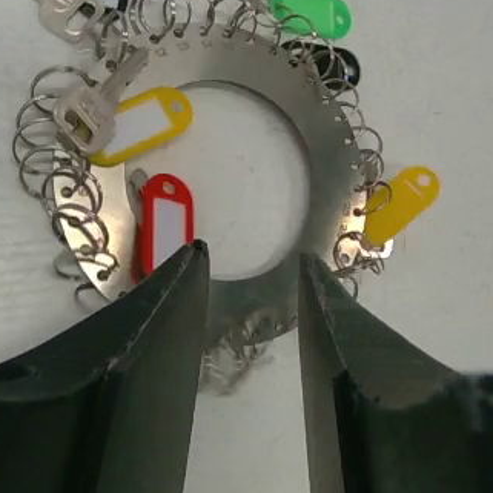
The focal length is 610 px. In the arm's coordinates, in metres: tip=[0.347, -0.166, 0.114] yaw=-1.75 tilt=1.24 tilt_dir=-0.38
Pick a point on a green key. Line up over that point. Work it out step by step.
Green key: pixel (323, 9)
Where the gripper would land: (130, 302)
Gap right in the picture ≈ 0.085 m
Gap up in the picture ≈ 0.152 m
Picture right, in the arm's axes = (cos(yaw), sin(yaw)) = (cos(-1.75), sin(-1.75)) = (-0.178, -0.984)
Picture up, in the arm's axes = (-sin(yaw), cos(yaw)) = (0.984, -0.178)
Move = gap right · picture right + gap up · picture up = 0.085 · (-0.178, -0.984) + 0.152 · (0.984, -0.178) = (0.134, -0.111) m
Target = tip + move = (0.347, -0.166) + (0.134, -0.111) = (0.481, -0.277) m
Length of the move = √(0.134² + (-0.111)²) = 0.174 m
Lined up to begin with (within 0.02 m)? 0.174 ≥ 0.02, so no
